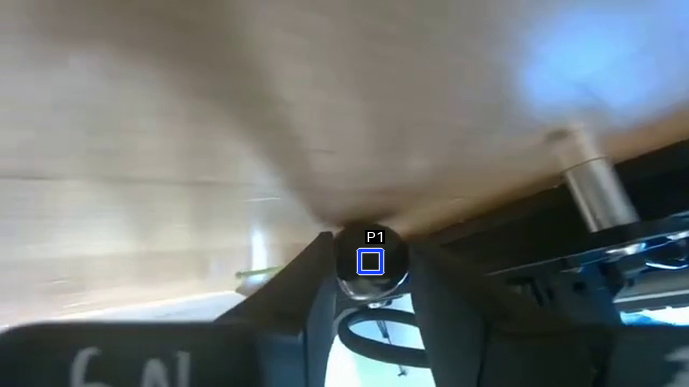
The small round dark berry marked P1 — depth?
4.2 inches.
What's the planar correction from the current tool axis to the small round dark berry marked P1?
Left 0.1 inches; down 0.0 inches.
